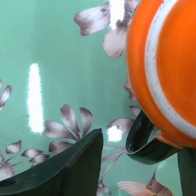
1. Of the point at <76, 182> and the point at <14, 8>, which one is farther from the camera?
point at <14, 8>
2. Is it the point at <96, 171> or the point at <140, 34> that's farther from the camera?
point at <96, 171>
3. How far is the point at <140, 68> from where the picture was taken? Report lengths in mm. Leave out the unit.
88
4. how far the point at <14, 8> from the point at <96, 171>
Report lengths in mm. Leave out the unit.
121
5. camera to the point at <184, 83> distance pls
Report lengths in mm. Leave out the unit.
88
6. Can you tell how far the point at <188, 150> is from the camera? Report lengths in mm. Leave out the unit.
103
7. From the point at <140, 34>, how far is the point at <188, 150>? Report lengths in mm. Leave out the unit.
56
